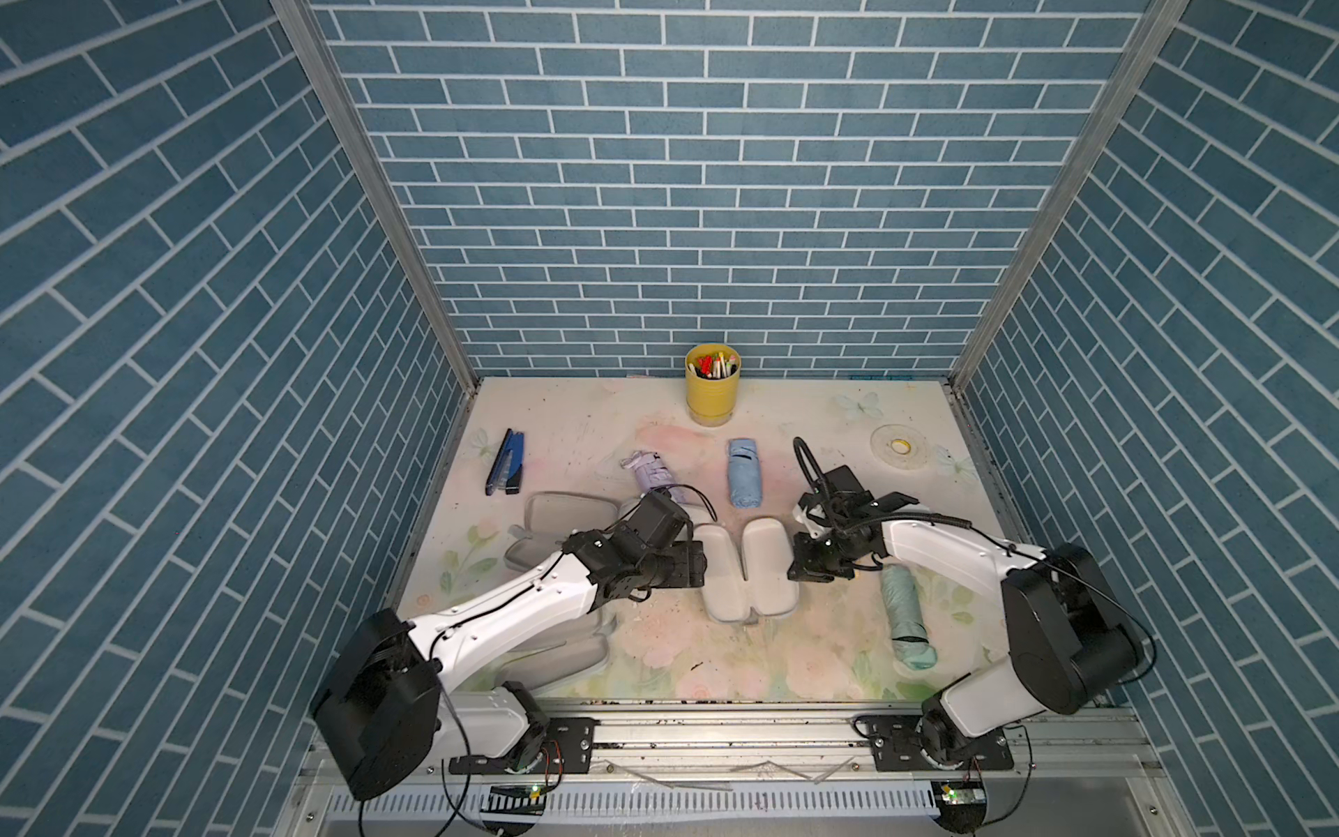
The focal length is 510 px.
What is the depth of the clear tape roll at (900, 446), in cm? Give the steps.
Edges: (872, 446), (927, 446)
True size ≈ 11.9 cm
Size in the image = 927 - 872 = 55 px
Distance = focal length × true size / size in the image = 510 × 11.9 / 55 = 110.3 cm
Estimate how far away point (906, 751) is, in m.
0.745
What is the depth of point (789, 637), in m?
0.862
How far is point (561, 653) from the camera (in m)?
0.835
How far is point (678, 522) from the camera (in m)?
0.655
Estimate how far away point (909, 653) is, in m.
0.811
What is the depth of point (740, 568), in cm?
90.4
